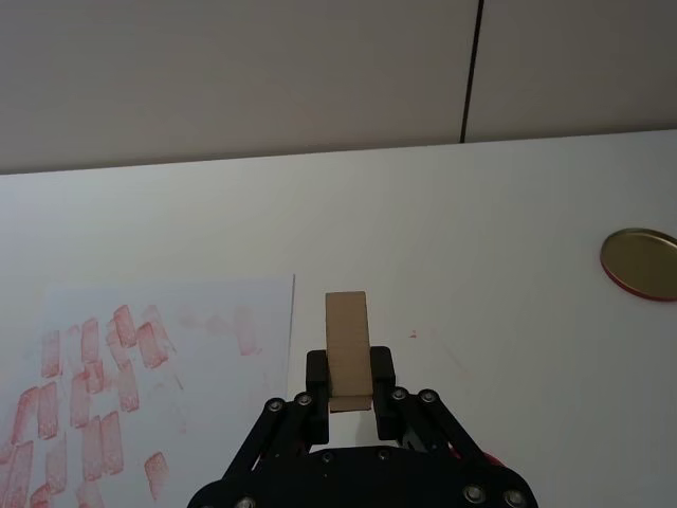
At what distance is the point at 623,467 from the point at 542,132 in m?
0.290

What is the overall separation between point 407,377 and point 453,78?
0.830 feet

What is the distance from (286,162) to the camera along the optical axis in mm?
415

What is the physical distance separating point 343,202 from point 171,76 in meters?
0.189

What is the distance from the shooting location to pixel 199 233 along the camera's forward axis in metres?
0.370

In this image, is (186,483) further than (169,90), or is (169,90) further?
(169,90)

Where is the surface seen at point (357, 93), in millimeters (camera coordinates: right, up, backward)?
(17, 145, -373)

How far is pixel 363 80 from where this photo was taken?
36.3cm

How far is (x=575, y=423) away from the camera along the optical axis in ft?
0.811

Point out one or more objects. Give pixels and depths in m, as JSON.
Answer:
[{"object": "worktop", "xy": [508, 319], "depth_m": 0.292}, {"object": "stamp", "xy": [348, 343], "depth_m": 0.171}, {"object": "paper", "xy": [213, 350], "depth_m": 0.300}]

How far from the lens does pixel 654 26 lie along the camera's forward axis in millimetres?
319

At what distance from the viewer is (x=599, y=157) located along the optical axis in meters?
0.368

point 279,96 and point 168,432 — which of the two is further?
point 279,96

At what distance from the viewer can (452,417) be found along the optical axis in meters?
0.141

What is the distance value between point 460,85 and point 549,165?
10.7 centimetres

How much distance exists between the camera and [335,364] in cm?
16.7

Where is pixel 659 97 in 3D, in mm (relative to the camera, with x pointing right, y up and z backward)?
(284, 138, -364)

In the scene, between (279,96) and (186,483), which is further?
(279,96)
